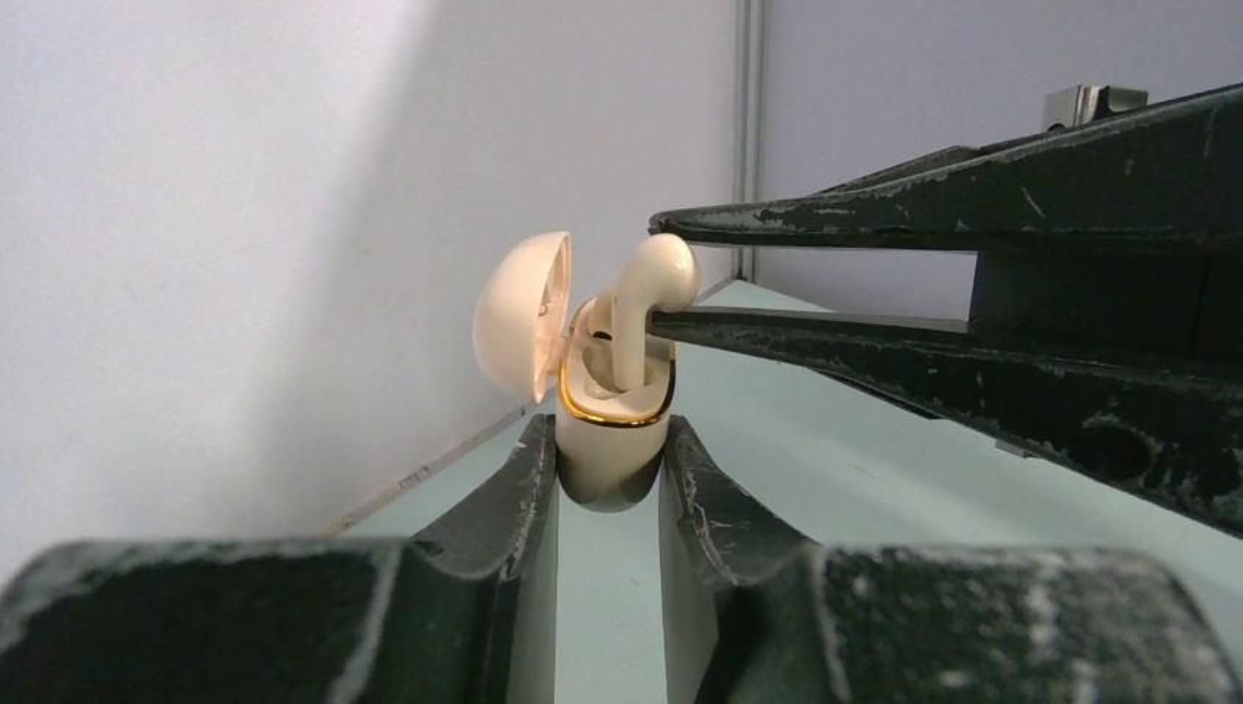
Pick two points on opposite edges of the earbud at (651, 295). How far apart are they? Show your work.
Physical size ~ 2.6 cm
Edges: (613, 358), (684, 242)
Apparent size = sqrt((684 - 613)**2 + (358 - 242)**2) = 136 px
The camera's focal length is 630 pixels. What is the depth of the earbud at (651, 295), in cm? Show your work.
Depth = focal length * physical size / apparent size = 630 * 2.6 / 136 = 12.0 cm
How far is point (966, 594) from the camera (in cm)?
3.2
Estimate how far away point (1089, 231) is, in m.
0.086
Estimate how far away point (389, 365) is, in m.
0.581
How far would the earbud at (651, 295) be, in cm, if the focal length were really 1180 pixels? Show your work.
Depth = focal length * physical size / apparent size = 1180 * 2.6 / 136 = 22.6 cm
